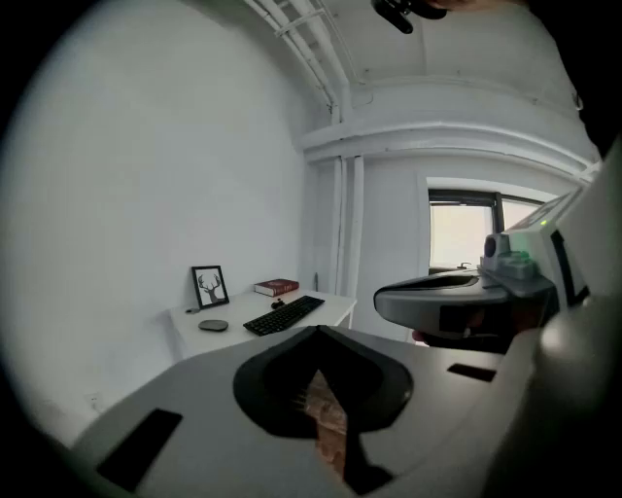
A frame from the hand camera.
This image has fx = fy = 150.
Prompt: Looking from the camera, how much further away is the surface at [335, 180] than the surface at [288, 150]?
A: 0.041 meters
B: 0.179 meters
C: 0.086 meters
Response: B: 0.179 meters

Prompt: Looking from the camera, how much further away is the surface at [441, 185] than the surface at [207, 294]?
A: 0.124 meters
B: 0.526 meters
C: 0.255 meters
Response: B: 0.526 meters

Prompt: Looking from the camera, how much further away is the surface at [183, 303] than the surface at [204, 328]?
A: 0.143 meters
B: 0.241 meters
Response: A: 0.143 meters

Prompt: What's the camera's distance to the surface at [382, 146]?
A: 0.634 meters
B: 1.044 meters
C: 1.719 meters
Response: B: 1.044 meters

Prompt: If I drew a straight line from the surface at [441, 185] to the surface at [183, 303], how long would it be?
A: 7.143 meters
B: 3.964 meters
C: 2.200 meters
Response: C: 2.200 meters

